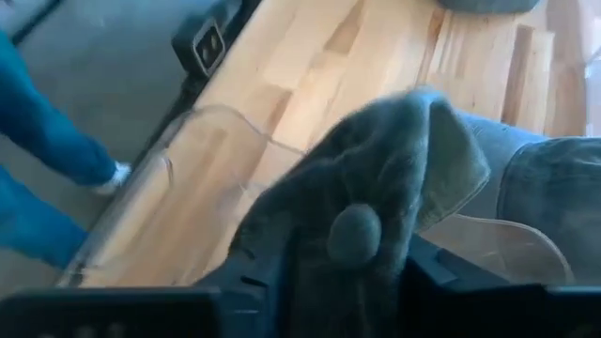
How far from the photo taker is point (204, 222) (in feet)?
0.917

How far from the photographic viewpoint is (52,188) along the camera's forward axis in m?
1.131

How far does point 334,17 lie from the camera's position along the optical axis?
1.282 feet

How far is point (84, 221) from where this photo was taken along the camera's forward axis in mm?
1085

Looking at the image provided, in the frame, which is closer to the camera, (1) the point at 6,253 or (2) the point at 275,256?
(2) the point at 275,256

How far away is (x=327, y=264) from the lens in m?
0.084

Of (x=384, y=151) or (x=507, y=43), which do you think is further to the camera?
(x=507, y=43)

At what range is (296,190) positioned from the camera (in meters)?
0.101

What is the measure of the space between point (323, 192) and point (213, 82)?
29.0 cm

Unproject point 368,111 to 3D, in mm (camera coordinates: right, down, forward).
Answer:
(23, -21, 108)

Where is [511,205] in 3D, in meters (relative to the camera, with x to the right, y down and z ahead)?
(0.166, 0.029, 0.240)

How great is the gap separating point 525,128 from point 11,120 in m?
1.006

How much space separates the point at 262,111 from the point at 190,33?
10.5 cm

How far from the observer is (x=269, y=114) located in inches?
12.91

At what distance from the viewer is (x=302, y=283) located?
0.085 metres

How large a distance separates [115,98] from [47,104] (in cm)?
61.8

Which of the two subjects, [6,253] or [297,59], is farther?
[6,253]
